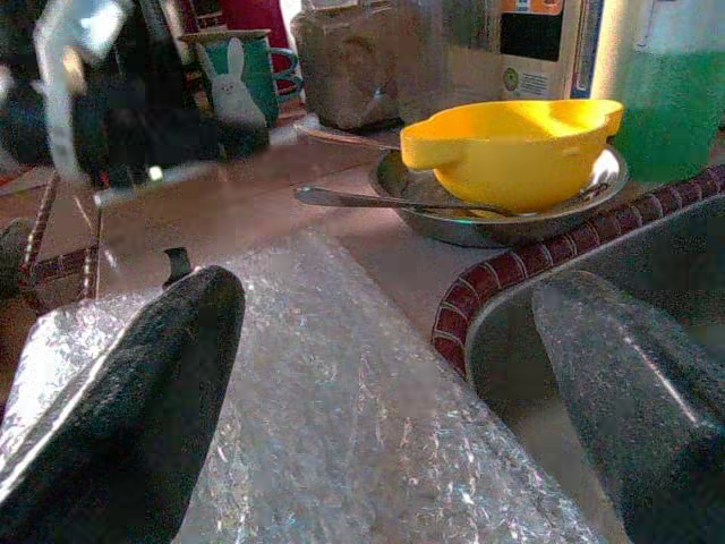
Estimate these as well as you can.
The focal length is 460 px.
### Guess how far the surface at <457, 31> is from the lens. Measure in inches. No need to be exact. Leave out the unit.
16

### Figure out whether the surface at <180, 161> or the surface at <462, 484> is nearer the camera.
surface at <462, 484>

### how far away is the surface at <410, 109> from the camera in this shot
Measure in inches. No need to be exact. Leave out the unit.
18

